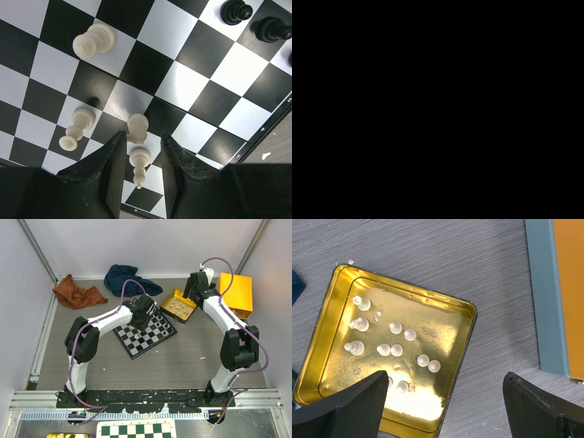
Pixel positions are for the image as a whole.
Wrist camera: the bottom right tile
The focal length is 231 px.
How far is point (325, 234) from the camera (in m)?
0.314
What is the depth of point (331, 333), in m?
0.296
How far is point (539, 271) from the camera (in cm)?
27.0
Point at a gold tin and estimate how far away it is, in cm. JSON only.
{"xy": [334, 288], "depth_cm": 26.8}
